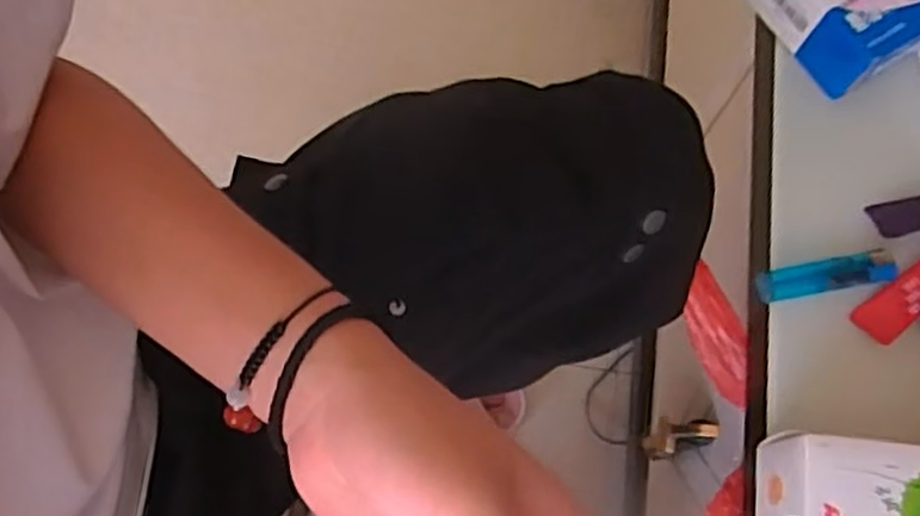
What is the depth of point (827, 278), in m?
0.48
